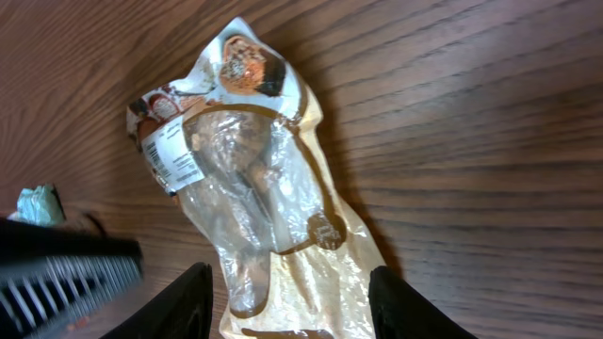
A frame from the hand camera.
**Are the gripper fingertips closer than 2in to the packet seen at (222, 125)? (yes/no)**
no

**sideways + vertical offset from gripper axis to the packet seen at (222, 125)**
left: 1.6in, then up: 1.0in

